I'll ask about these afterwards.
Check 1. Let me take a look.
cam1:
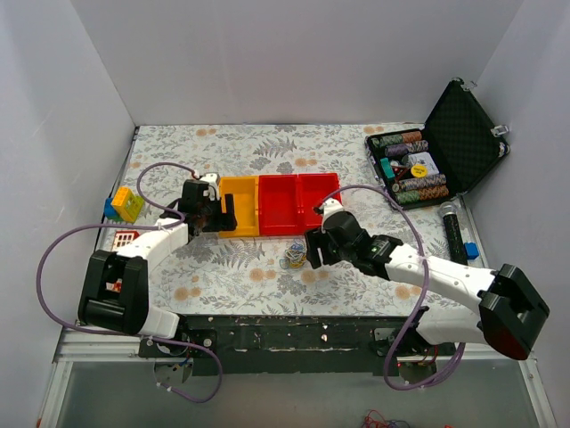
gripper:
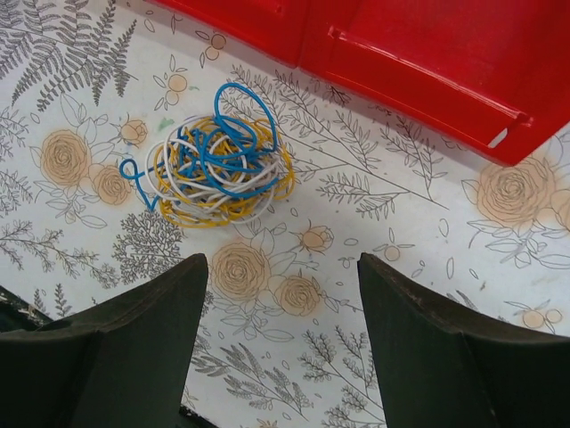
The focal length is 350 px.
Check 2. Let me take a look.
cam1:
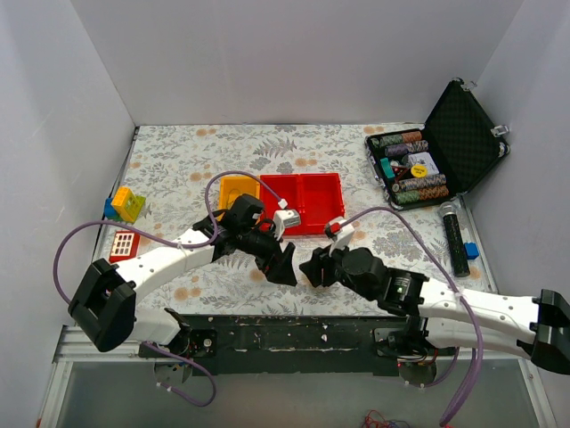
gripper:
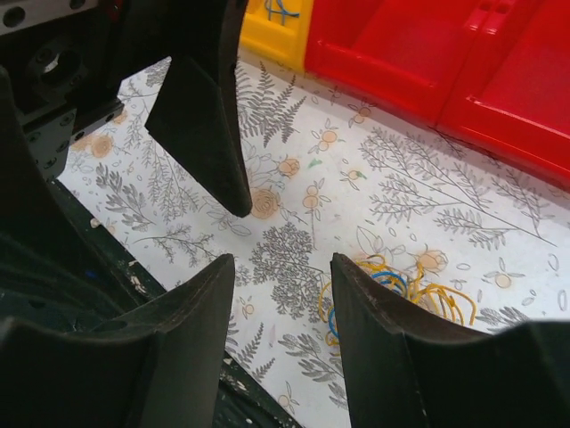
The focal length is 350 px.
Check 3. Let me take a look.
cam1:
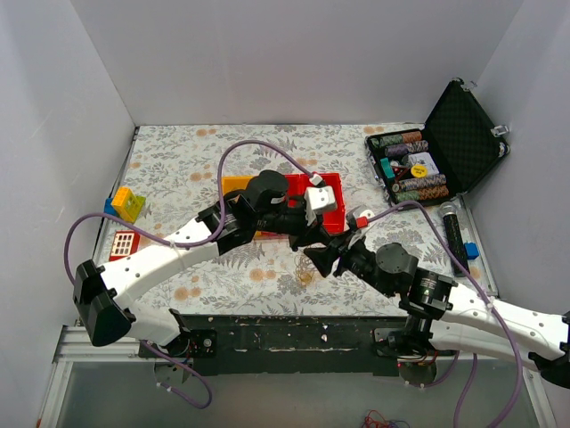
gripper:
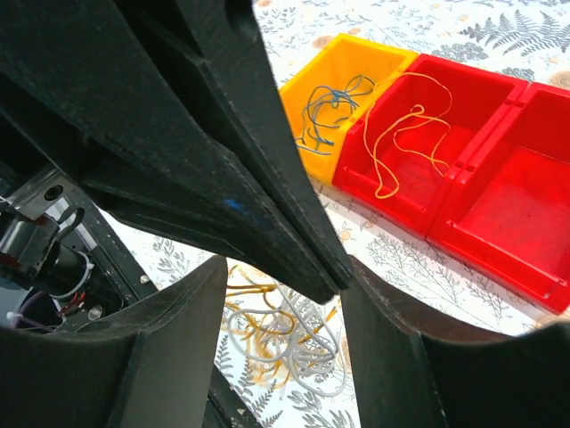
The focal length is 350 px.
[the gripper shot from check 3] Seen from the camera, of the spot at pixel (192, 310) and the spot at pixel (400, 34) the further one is the spot at pixel (400, 34).
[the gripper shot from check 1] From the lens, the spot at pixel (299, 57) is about 0.177 metres away.
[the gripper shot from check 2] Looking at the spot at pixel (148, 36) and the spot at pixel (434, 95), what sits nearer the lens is the spot at pixel (148, 36).
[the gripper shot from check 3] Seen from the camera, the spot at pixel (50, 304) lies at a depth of 0.469 metres.
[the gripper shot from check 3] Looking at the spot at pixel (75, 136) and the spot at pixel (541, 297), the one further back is the spot at pixel (541, 297).
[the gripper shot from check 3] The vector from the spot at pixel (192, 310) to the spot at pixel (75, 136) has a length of 0.053 metres.
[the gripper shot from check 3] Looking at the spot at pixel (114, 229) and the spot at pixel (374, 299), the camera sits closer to the spot at pixel (374, 299).
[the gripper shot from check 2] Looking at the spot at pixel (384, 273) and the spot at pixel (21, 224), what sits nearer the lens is the spot at pixel (21, 224).
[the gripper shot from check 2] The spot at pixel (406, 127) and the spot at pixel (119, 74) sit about 0.224 metres from each other.
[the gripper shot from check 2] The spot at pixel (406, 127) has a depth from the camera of 0.287 metres.
